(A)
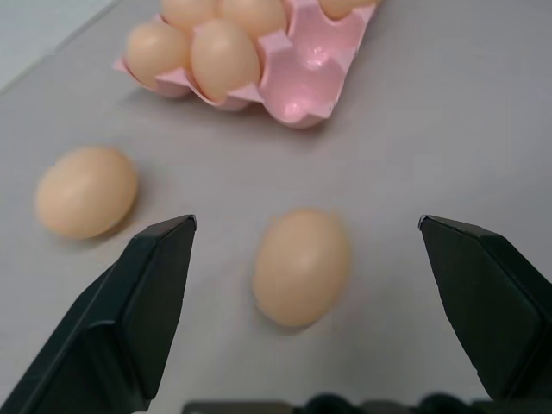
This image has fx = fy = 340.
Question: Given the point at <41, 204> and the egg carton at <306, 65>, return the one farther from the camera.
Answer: The egg carton at <306, 65>.

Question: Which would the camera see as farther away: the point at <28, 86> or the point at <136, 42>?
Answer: The point at <28, 86>.

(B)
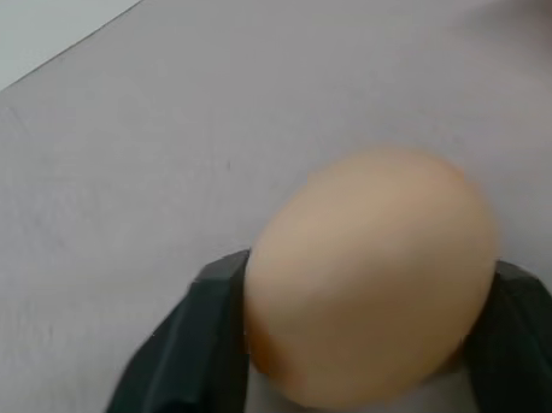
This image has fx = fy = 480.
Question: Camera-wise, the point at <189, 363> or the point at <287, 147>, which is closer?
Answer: The point at <189, 363>.

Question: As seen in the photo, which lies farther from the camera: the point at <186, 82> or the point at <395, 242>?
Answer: The point at <186, 82>.

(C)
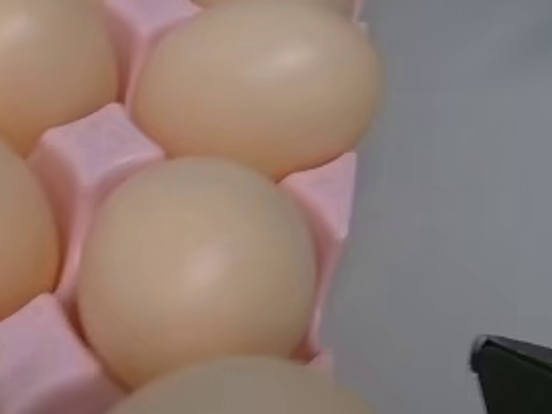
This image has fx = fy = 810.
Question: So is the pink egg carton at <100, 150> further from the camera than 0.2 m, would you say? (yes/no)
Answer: No.

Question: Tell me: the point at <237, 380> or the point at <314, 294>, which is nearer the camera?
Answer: The point at <237, 380>.

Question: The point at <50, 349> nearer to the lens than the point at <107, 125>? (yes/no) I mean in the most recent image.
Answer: Yes.

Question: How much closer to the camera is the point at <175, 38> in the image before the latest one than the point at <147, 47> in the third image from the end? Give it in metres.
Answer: 0.033 m.

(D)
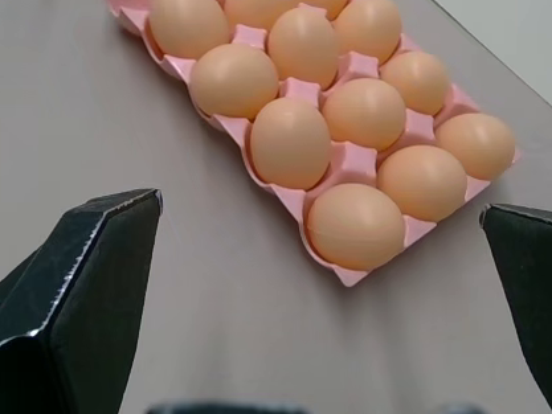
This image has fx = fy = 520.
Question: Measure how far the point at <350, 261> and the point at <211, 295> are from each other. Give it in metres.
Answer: 0.064 m.

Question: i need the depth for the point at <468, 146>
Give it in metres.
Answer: 0.265 m.

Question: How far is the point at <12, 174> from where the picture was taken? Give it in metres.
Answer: 0.251 m.

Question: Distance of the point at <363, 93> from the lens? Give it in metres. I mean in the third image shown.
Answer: 0.156 m.

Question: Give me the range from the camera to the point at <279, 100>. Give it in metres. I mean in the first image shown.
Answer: 0.204 m.

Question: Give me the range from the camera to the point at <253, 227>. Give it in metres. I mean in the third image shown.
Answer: 0.122 m.

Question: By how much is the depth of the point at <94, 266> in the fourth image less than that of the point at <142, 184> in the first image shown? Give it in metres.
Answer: 0.118 m.

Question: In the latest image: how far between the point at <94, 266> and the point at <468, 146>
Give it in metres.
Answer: 0.234 m.

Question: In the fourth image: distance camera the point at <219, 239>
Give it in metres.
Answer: 0.253 m.

